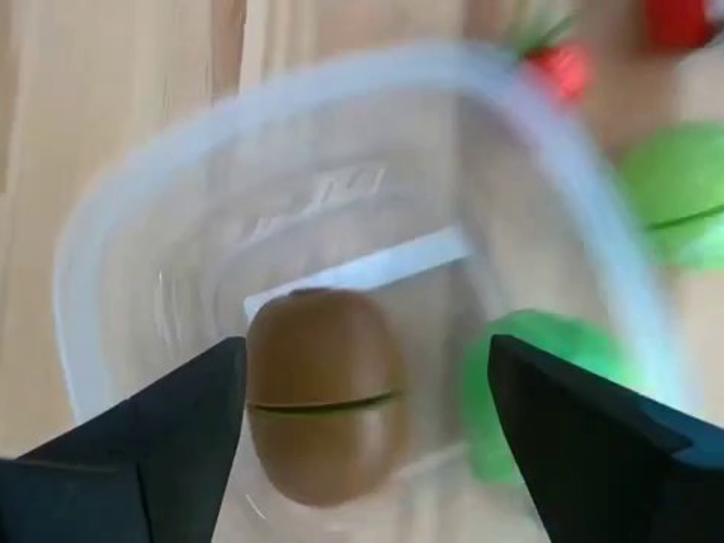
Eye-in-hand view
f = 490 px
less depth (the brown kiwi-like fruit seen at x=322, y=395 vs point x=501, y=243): brown kiwi-like fruit seen at x=322, y=395
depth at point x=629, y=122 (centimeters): 19.6
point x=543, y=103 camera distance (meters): 0.195
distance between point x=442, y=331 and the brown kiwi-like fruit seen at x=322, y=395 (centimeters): 6.8
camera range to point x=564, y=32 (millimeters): 198
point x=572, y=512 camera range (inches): 3.1
